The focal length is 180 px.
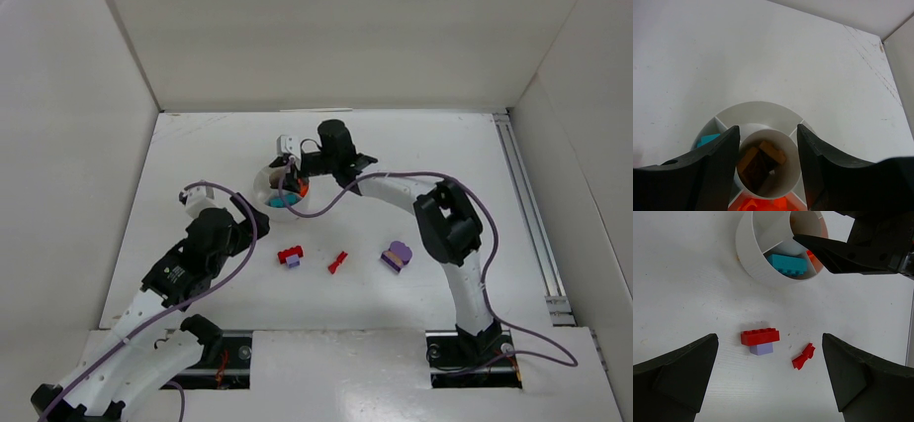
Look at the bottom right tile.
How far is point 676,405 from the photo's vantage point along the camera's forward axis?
0.090 metres

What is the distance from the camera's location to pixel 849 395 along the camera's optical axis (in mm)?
95

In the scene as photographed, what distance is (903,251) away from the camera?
6.42 inches

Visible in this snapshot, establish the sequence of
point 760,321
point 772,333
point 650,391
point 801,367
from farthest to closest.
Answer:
1. point 801,367
2. point 760,321
3. point 772,333
4. point 650,391

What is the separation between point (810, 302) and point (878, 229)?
0.742 feet

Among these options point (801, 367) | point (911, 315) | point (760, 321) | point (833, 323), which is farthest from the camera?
point (911, 315)

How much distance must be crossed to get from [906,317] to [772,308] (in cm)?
60.7

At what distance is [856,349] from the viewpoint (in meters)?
0.102

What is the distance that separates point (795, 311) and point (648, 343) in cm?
27.0

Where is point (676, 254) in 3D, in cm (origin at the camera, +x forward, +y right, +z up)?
(27.0, -14.9, 9.5)

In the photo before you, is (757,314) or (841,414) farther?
(757,314)

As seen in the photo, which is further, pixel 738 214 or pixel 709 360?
pixel 738 214

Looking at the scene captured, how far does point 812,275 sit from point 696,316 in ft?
0.660

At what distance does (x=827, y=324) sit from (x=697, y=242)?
0.331m

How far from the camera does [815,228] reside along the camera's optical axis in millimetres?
271

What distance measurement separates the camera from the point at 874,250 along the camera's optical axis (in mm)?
174

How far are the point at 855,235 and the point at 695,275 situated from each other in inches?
9.62

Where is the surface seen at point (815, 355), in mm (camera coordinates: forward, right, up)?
(417, 100, -93)

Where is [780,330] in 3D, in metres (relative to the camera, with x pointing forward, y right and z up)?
(0.367, 0.015, -0.029)

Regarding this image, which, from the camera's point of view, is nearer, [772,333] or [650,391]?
[650,391]

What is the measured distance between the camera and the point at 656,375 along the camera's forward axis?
0.247 feet

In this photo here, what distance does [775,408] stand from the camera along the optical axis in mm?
358

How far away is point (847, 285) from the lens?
1.582 ft
